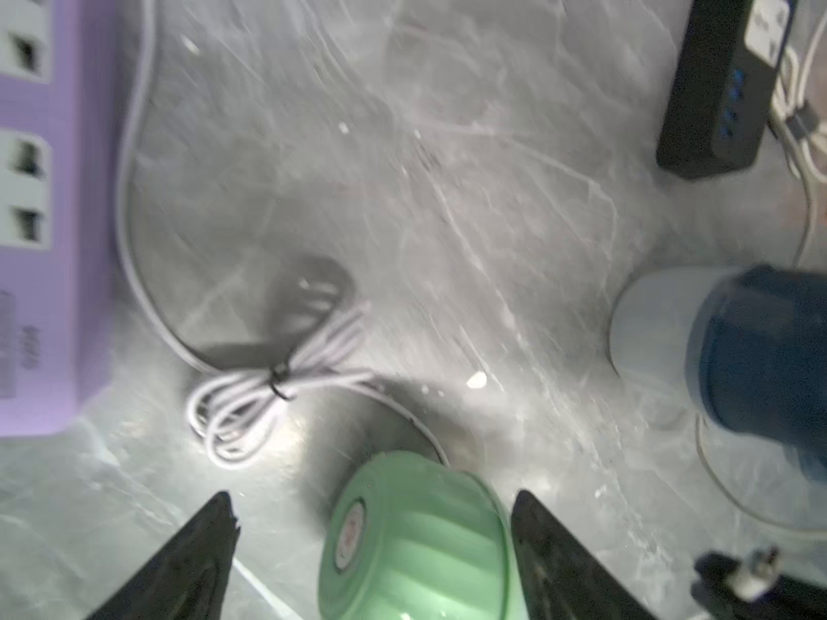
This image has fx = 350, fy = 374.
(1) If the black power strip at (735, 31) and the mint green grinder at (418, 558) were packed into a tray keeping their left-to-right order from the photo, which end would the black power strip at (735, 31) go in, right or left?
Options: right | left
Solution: right
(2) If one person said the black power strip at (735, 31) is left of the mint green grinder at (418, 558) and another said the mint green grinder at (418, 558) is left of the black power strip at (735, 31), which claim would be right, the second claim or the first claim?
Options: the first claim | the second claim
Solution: the second claim
